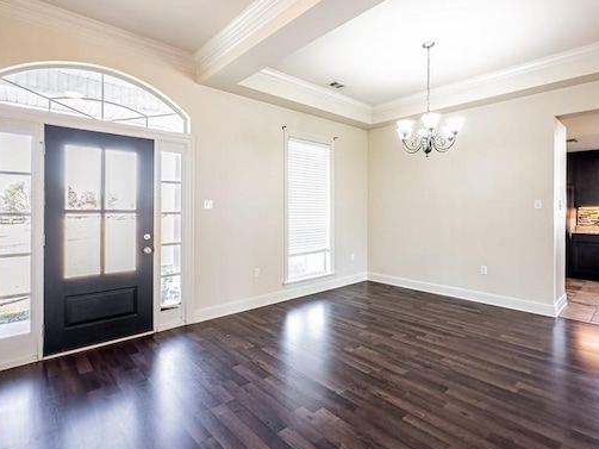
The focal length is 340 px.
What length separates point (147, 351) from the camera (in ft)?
10.6

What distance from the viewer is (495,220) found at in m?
4.84

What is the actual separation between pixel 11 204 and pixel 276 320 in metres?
2.88

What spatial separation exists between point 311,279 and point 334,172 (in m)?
1.85

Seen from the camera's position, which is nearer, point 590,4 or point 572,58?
point 590,4

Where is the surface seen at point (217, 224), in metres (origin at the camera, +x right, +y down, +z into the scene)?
(-1.05, 0.00, 4.30)

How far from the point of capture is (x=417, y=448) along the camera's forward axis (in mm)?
1935

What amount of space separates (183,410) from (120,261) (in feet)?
6.11

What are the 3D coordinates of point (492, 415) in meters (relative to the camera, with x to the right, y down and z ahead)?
(1.29, 1.28, 2.26)

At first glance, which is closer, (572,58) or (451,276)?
(572,58)

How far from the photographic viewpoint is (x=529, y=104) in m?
4.50

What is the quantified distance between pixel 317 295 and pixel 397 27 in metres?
3.70

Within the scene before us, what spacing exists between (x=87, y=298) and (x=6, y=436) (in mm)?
1451

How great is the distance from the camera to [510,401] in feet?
7.91

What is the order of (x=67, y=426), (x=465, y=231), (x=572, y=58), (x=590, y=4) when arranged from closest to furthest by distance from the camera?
(x=67, y=426)
(x=590, y=4)
(x=572, y=58)
(x=465, y=231)

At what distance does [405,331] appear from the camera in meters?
3.79

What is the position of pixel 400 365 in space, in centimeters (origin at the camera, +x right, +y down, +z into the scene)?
(89, 124, 298)

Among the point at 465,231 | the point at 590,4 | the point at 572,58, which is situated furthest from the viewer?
the point at 465,231

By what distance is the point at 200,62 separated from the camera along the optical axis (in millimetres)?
3934

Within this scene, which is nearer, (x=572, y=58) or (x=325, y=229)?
(x=572, y=58)

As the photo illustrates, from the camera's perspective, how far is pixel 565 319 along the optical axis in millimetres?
4216

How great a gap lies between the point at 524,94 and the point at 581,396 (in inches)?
144

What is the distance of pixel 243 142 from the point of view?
457cm
